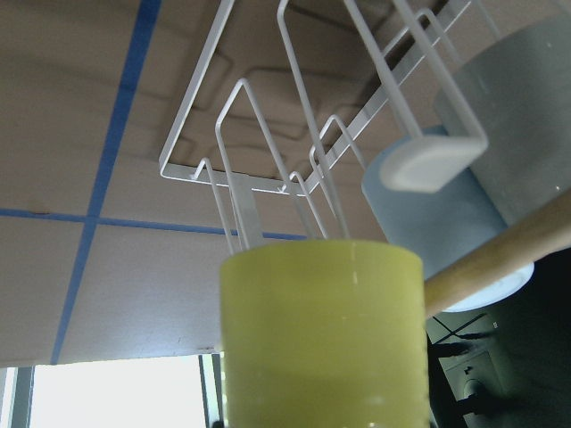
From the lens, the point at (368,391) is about 10.5 cm away.
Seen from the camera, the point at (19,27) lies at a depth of 20.7 cm.
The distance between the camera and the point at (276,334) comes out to 10.8 cm.
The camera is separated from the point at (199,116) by 28.0 cm.
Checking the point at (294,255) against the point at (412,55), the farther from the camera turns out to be the point at (412,55).
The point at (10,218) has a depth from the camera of 32.7 cm.
